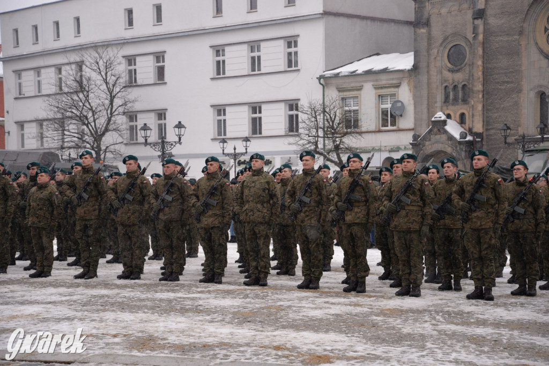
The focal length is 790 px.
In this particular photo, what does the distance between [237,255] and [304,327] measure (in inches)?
401

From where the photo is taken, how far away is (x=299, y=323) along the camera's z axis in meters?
9.11

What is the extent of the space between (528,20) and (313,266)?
90.7 feet

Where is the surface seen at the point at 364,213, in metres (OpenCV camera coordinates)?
(1.35, 0.46, 11.83)

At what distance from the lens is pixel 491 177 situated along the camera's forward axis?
11.3 m

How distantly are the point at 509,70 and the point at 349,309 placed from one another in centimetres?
2912

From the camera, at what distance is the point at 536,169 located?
67.4 feet

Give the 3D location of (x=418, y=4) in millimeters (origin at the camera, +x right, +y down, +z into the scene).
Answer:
(7098, -8770, 38719)

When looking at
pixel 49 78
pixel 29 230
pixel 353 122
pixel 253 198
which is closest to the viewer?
pixel 253 198

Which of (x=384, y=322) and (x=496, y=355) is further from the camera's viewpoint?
(x=384, y=322)

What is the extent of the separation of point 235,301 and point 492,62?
29.1 meters

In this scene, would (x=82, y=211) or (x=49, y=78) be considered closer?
(x=82, y=211)

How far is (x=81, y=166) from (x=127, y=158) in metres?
2.18

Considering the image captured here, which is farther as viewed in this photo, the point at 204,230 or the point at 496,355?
the point at 204,230

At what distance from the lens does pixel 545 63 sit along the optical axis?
1412 inches

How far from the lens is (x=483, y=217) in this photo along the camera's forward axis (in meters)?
11.2

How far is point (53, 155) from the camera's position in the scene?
131ft

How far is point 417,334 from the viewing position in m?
8.45

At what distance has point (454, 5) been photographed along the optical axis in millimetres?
37844

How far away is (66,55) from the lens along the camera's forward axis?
171 ft

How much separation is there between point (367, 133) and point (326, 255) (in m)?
25.9

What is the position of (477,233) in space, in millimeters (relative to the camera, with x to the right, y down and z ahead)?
(2904, 727, 11250)

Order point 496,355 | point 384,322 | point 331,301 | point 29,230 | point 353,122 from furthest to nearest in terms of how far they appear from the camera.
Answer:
point 353,122, point 29,230, point 331,301, point 384,322, point 496,355
